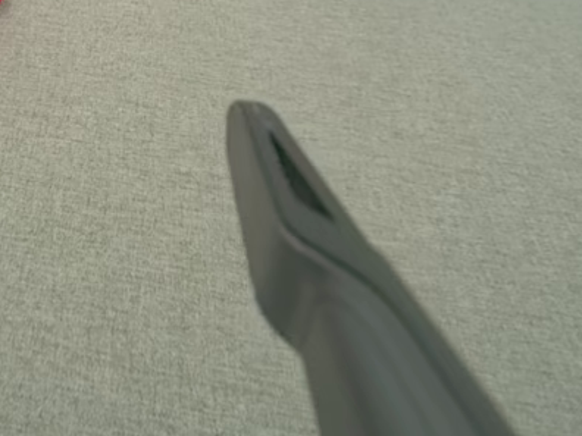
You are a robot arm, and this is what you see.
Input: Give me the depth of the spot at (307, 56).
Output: around 35.4 cm
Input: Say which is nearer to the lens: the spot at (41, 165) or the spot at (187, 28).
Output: the spot at (41, 165)
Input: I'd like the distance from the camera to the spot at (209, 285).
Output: around 24.2 cm
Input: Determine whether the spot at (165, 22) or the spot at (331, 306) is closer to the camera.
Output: the spot at (331, 306)
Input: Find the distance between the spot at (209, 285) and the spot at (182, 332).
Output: around 2.0 cm
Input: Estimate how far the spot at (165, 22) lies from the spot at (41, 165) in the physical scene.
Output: around 12.3 cm
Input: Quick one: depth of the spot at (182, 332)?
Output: around 22.9 cm
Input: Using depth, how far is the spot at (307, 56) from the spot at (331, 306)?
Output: around 28.6 cm
